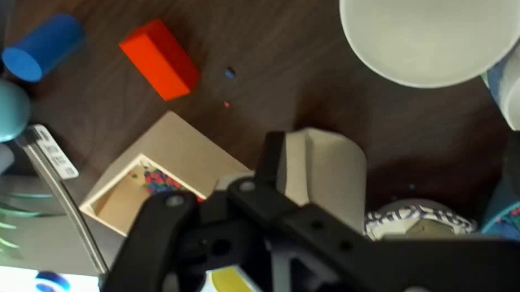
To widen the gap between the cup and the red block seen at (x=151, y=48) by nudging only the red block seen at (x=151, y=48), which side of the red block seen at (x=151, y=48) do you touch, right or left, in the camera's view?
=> right
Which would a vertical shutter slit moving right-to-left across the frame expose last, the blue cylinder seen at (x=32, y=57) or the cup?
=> the blue cylinder
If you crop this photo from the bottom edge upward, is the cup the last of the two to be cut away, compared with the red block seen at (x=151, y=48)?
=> yes
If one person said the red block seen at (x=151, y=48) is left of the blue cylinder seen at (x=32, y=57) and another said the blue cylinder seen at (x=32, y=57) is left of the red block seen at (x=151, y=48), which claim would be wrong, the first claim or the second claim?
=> the first claim
